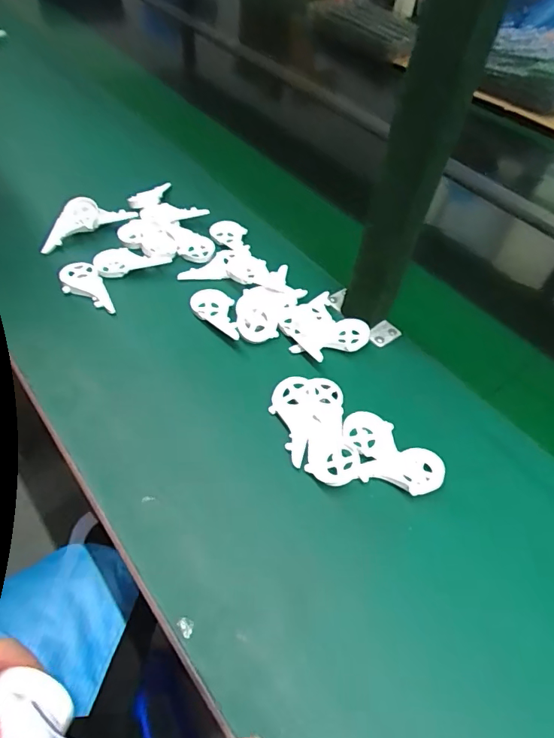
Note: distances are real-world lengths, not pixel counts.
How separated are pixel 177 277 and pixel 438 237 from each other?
1.020 metres

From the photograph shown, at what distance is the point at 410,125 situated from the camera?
15.57 inches

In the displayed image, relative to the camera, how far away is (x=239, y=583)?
372 mm

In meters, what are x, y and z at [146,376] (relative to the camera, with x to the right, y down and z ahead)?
(-0.140, 0.008, 0.490)

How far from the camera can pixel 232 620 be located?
0.353 m

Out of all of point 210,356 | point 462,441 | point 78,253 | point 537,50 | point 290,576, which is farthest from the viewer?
point 537,50

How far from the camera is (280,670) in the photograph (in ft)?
1.107

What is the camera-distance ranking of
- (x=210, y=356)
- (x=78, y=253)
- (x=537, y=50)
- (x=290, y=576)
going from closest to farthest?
(x=290, y=576), (x=210, y=356), (x=78, y=253), (x=537, y=50)

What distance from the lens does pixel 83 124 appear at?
90.7 cm

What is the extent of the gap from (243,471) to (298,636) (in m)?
0.143

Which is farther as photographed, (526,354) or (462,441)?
(526,354)

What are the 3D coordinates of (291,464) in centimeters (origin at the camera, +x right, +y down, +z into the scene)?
(1.4, 9.1, 43.3)

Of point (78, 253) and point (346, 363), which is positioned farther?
point (78, 253)

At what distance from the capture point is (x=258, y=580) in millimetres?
376

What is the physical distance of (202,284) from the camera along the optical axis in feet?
1.882

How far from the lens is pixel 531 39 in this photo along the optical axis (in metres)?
1.110

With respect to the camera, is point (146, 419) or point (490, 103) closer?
point (146, 419)

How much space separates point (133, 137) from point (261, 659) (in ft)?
2.975

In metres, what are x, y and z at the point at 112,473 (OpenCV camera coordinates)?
(-0.149, 0.094, 0.413)

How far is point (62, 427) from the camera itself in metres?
0.439

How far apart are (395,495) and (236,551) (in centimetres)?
15.5

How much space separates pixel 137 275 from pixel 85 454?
24.9 cm

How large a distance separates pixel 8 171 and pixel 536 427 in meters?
0.947
